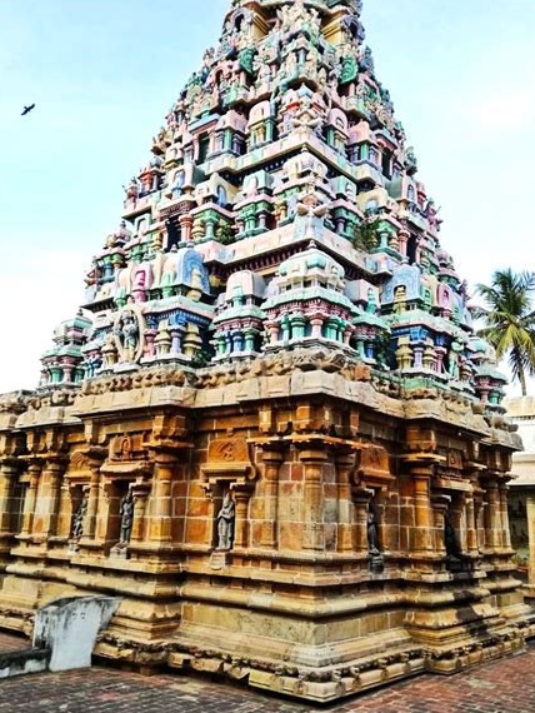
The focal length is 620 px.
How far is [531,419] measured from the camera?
25.0 metres

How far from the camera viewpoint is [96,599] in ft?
35.4

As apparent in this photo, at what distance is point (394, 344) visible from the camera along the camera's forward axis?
13712 mm

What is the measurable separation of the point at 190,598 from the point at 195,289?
639 centimetres

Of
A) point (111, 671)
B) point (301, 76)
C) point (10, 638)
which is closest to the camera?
point (111, 671)

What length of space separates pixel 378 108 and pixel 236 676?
1538 centimetres

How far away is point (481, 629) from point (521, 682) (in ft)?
6.56

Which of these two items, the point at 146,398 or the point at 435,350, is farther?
the point at 435,350

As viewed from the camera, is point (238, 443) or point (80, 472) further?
point (80, 472)

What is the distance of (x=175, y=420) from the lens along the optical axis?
36.9 feet

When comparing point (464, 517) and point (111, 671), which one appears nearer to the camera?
point (111, 671)

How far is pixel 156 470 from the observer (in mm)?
11377

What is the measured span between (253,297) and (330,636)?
6.83 m

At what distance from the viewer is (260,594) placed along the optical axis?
385 inches

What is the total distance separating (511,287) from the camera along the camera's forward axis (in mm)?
37924

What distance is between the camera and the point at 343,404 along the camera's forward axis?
10.0 metres

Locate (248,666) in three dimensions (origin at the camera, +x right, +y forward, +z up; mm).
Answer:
(-282, 9149, -4519)

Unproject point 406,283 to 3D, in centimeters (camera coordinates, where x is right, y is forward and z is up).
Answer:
(318, 1408, 167)

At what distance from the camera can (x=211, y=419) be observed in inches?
446

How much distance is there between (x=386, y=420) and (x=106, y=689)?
248 inches

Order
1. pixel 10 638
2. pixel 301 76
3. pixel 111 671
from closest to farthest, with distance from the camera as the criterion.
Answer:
pixel 111 671 < pixel 10 638 < pixel 301 76

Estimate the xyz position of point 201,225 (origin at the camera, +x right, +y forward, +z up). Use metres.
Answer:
(-1.60, 15.16, 3.19)

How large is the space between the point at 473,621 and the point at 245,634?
16.1 ft
